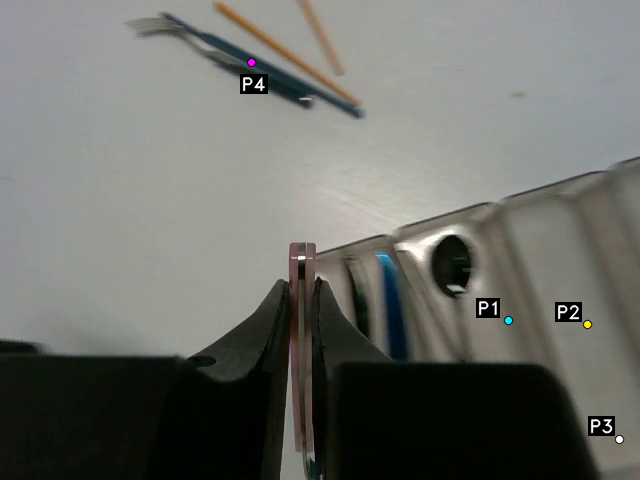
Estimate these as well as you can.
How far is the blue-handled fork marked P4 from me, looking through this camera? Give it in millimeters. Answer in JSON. {"answer_mm": 388}
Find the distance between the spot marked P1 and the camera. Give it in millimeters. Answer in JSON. {"answer_mm": 327}
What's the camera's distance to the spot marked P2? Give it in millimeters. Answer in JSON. {"answer_mm": 316}
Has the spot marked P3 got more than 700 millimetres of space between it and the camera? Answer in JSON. {"answer": false}
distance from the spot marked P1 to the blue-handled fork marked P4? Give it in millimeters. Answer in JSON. {"answer_mm": 339}
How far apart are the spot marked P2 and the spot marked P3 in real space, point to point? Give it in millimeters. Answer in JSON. {"answer_mm": 90}
